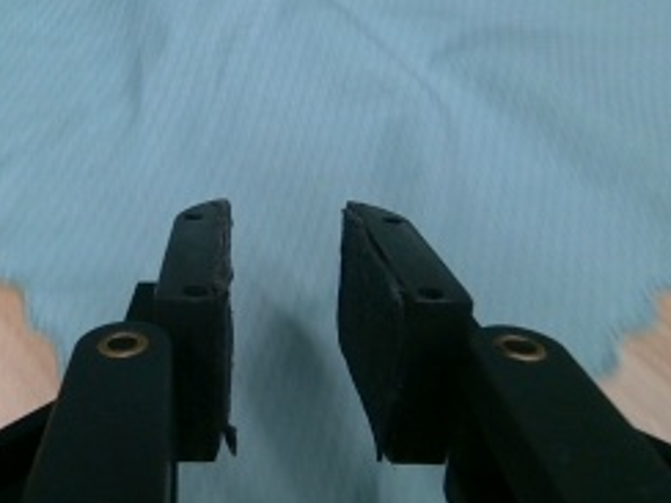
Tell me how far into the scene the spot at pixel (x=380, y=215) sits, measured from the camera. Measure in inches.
3.8 in
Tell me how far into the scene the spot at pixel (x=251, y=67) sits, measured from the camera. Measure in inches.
6.0 in
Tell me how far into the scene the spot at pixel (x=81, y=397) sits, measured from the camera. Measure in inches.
2.3 in
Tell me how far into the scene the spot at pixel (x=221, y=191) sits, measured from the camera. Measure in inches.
5.4 in
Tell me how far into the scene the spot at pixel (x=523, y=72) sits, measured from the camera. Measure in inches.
6.4 in
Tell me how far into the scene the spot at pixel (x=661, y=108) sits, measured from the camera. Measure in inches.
6.5 in
